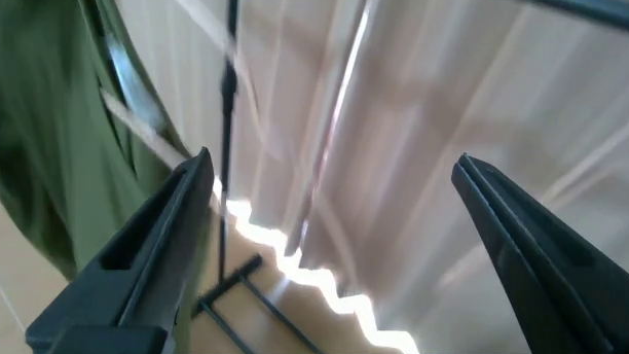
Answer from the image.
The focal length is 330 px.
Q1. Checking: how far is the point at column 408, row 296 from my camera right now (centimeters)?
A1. Around 103.9 centimeters

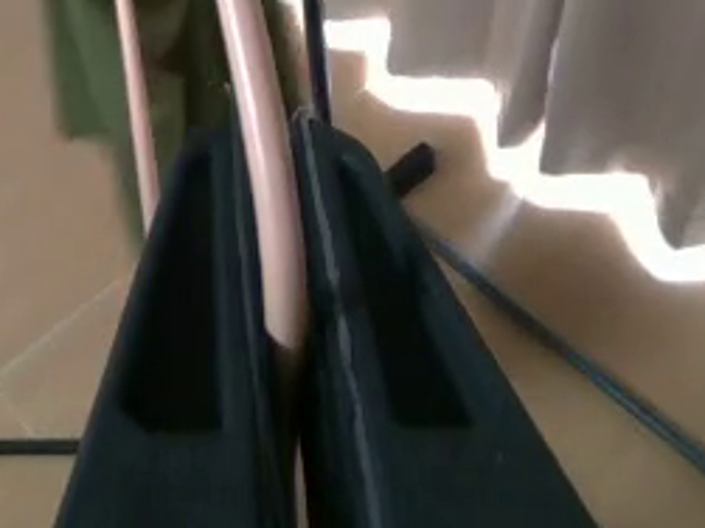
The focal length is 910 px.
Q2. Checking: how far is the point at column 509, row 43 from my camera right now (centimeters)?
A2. Around 117.4 centimeters

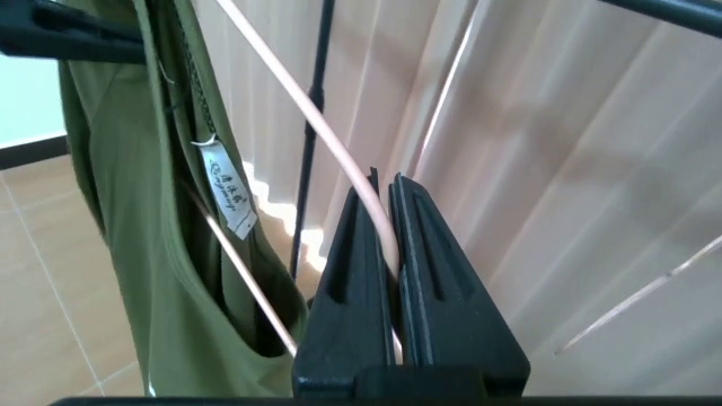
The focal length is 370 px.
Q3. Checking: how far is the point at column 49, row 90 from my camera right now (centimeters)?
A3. Around 140.4 centimeters

